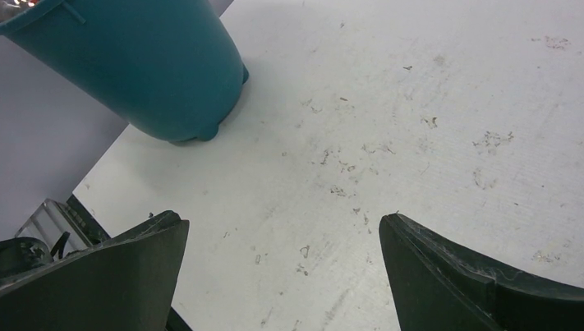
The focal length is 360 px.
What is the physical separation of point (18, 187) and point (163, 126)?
348 millimetres

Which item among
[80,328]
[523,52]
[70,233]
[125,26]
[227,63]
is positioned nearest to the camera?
[80,328]

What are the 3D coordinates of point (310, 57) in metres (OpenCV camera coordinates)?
(0.029, -0.167, 0.560)

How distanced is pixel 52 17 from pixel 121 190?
1.045 ft

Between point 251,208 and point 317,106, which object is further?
point 317,106

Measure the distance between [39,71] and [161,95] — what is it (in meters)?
0.295

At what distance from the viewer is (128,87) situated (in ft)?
1.377

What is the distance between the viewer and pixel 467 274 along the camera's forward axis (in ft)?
0.268

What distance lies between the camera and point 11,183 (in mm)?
608

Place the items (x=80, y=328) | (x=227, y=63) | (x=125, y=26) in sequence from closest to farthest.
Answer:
(x=80, y=328)
(x=125, y=26)
(x=227, y=63)

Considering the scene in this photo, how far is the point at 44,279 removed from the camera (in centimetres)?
7.3

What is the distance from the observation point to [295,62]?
0.572m

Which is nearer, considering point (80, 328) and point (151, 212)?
point (80, 328)

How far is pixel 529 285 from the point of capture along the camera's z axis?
7.3 cm

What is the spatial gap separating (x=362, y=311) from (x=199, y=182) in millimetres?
297

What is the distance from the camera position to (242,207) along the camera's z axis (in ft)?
1.521

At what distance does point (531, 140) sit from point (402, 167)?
12.7 centimetres

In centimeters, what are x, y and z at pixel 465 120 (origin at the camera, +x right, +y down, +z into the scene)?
(19.2, -5.0, 39.7)

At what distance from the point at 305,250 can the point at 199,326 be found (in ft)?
0.495

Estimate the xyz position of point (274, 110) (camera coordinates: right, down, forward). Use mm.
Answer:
(-26, -81, 533)

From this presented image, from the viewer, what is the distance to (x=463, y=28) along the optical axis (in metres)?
0.465

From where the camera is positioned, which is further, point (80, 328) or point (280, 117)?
point (280, 117)

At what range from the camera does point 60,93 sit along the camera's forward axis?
613 millimetres
